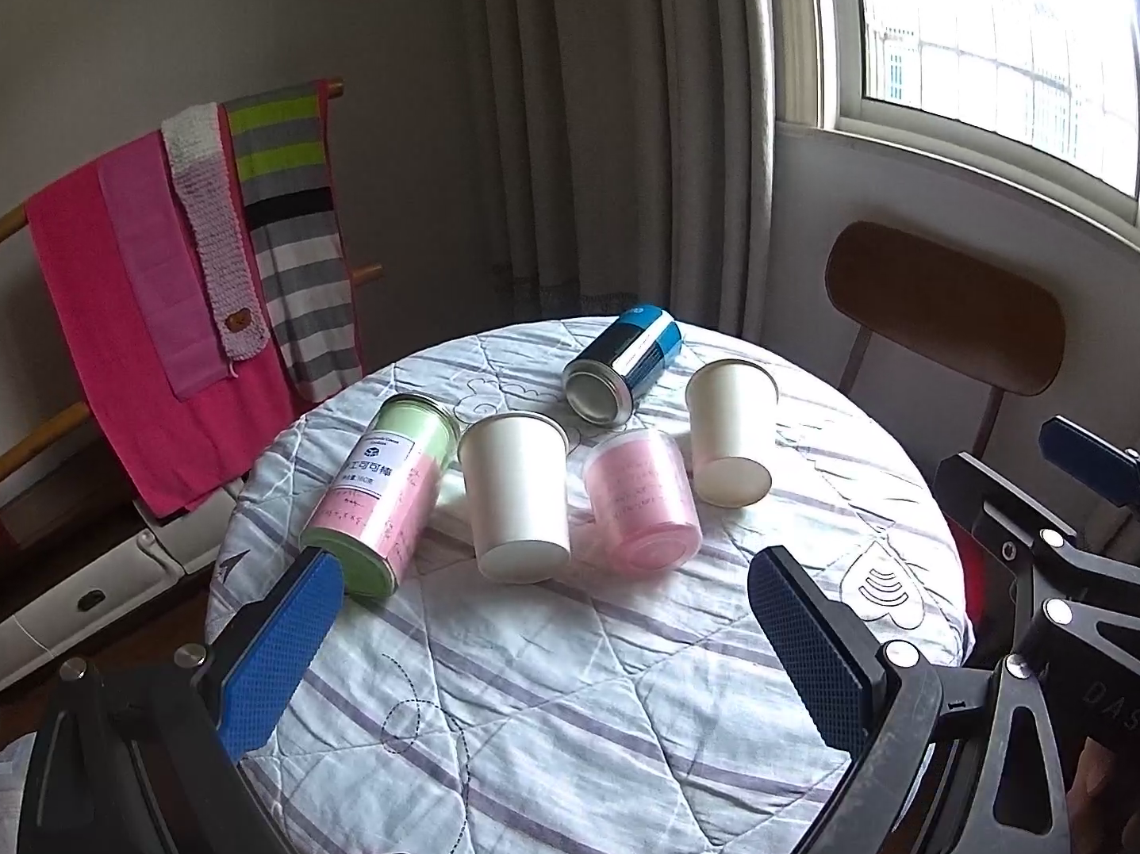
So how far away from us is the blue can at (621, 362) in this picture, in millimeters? Relative to the camera, the blue can at (621, 362) sits at a depth of 366 mm.
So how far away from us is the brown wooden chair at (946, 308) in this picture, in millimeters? Relative to the camera, the brown wooden chair at (946, 308) sits at a depth of 549 mm.
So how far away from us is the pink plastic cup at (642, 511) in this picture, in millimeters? Relative to the camera, the pink plastic cup at (642, 511) sits at a depth of 250 mm.
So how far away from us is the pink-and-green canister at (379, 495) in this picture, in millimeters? Relative to the camera, the pink-and-green canister at (379, 495) sits at a depth of 266 mm.
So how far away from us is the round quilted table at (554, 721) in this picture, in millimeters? Relative to the camera, the round quilted table at (554, 721) sits at a depth of 205 mm.
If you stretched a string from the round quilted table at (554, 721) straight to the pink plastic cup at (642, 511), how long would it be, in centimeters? The round quilted table at (554, 721) and the pink plastic cup at (642, 511) are 11.9 cm apart.
